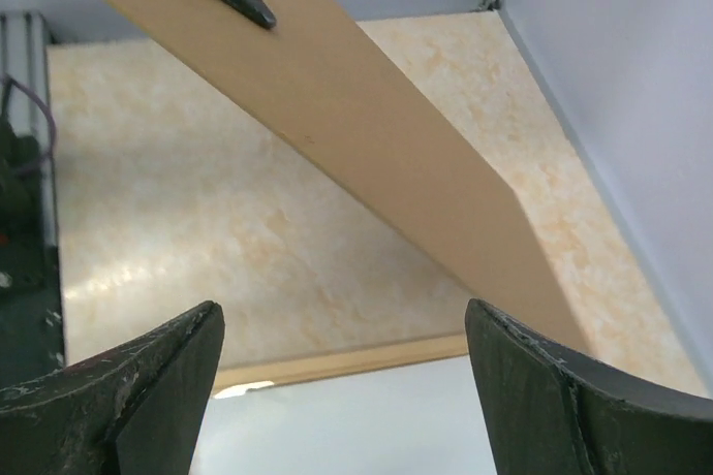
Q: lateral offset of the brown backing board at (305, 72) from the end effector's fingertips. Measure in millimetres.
22 mm left
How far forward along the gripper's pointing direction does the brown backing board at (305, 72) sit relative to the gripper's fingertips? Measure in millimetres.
about 140 mm
